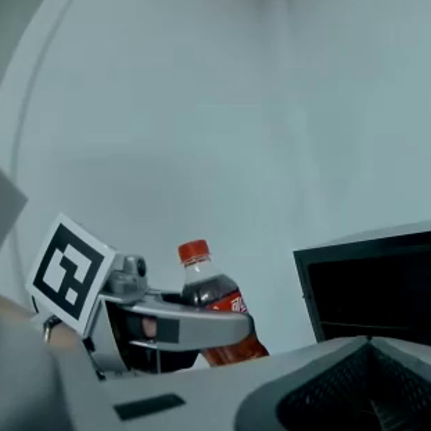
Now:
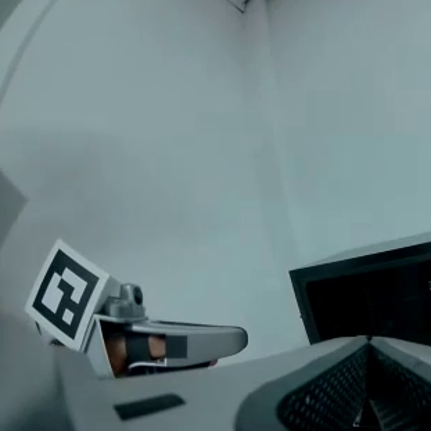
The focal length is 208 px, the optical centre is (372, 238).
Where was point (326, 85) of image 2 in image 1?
[342, 62]
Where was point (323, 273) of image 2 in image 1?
[326, 256]
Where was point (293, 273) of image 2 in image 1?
[296, 254]
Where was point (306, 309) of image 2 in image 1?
[309, 291]
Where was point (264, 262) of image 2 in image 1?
[282, 242]
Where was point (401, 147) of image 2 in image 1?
[419, 125]
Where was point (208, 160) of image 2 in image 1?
[227, 144]
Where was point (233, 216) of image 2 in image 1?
[252, 198]
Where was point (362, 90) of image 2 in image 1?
[378, 66]
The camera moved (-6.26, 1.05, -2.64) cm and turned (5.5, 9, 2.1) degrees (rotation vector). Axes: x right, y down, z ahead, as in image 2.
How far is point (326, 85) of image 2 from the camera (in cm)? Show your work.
In image 1: (342, 62)
Lens distortion: too large to triangulate
Depth by eye ≈ 74.1 cm
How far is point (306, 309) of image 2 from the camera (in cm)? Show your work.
In image 1: (309, 291)
Lens distortion: small
Without the rotation = (309, 291) rotated by (-5.5, -9, -2.1) degrees = (271, 320)
Shift in x = 271 - 306 = -35 px
Pixels from centre = 271 - 372 = -101 px
Depth = (focal length × move right - pixels from centre × move ahead) / shift = (208 × (-6.26) - (-101) × (-2.64)) / (-35) = (-1302.08 - 266.64) / (-35) = -1568.72 / (-35) = 44.8 cm
